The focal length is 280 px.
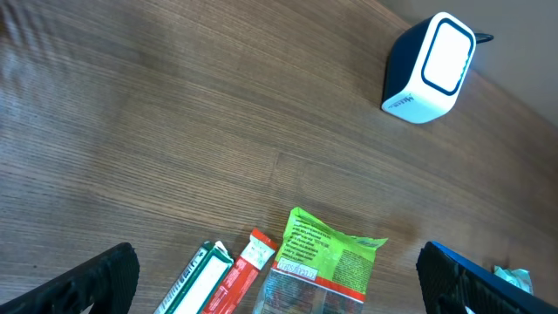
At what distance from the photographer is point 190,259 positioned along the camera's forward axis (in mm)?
273

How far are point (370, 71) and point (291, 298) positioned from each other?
0.319m

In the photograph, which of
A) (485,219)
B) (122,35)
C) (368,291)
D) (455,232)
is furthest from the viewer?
(485,219)

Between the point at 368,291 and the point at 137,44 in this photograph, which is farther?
the point at 368,291

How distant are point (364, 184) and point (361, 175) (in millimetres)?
12

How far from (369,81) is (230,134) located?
8.76 inches

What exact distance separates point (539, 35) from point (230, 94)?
0.494 m

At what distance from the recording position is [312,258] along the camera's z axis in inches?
12.08

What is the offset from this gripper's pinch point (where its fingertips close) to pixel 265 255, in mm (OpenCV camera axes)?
(-14, 68, 198)

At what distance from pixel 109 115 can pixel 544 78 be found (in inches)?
27.91

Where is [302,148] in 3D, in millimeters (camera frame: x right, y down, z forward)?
(28, -11, 343)

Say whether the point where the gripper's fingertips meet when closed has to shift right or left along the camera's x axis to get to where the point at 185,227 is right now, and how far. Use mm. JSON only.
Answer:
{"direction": "left", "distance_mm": 91}

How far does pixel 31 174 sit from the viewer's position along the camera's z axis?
0.229 metres

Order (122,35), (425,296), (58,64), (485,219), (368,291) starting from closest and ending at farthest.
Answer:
(425,296)
(58,64)
(122,35)
(368,291)
(485,219)

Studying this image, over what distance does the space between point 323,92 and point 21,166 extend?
12.40 inches

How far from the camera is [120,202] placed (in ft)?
0.832

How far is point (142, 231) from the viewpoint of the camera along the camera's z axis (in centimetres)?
25.8

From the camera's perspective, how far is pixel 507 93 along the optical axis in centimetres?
56.7

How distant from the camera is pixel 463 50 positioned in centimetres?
37.0

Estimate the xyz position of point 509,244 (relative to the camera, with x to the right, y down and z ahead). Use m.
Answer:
(0.413, 0.156, 0.502)

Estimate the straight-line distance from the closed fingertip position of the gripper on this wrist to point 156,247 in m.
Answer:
0.207

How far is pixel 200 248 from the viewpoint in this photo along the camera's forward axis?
0.911ft

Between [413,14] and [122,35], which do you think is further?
[413,14]

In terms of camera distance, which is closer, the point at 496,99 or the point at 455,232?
the point at 455,232

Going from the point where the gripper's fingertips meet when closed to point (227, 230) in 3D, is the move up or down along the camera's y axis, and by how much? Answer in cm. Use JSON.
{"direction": "down", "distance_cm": 4.1}

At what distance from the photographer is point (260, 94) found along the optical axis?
0.328m

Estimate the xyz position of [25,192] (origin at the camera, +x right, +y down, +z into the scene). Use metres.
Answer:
(-0.205, 0.028, 0.226)
